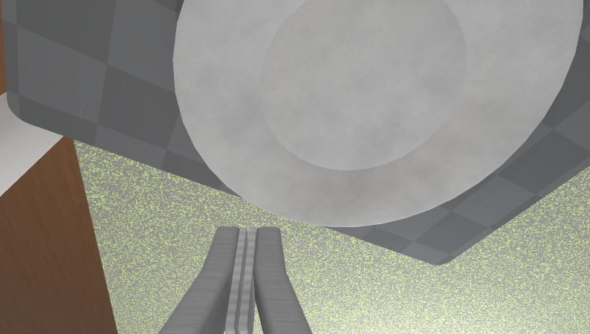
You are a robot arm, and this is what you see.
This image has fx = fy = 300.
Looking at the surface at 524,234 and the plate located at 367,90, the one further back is the surface at 524,234.
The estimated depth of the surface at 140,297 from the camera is 15.6 inches.
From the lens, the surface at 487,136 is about 9.1 inches away.
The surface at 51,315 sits 84.4 inches from the camera.
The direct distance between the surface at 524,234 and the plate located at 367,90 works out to 10.2 inches.
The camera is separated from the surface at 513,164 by 10.5 inches.
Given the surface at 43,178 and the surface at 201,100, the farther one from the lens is the surface at 43,178.
